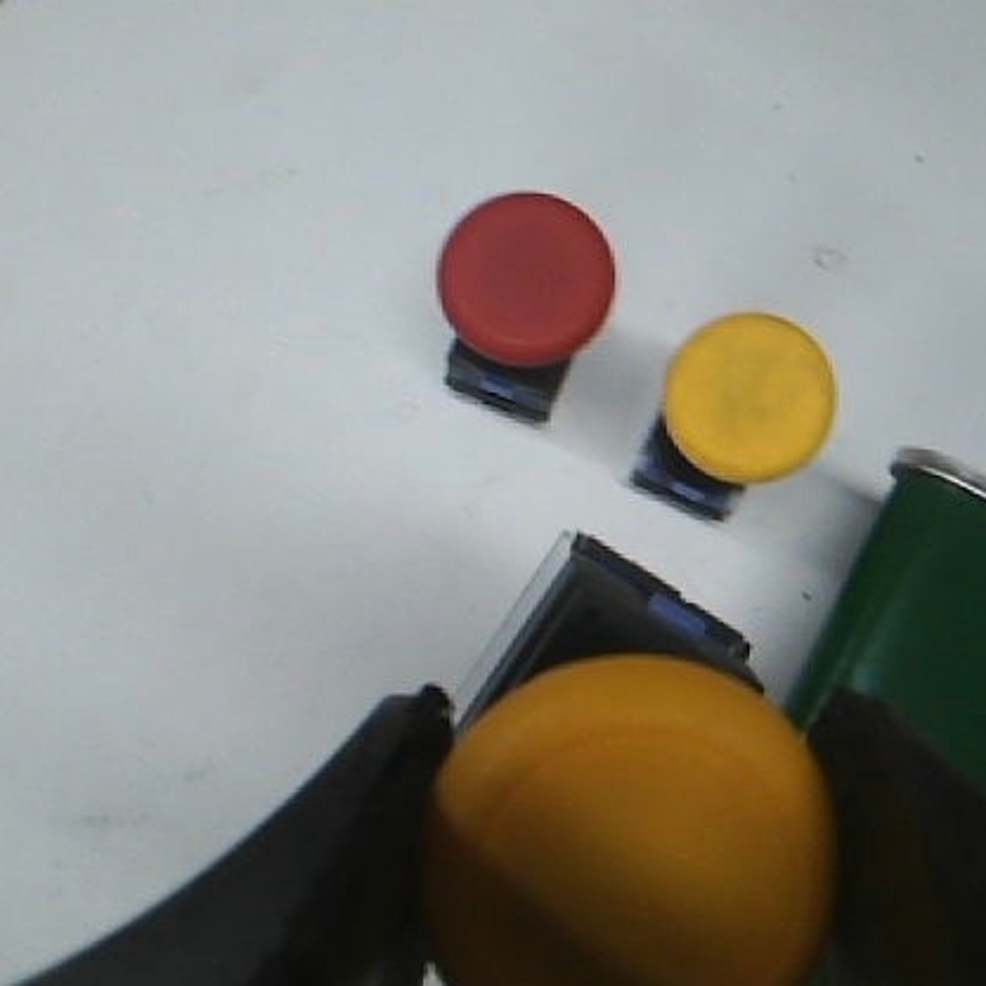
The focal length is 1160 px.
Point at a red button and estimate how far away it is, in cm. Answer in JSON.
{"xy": [526, 261], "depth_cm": 24.8}
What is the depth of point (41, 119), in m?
0.315
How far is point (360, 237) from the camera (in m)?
0.321
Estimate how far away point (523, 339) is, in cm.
24.6
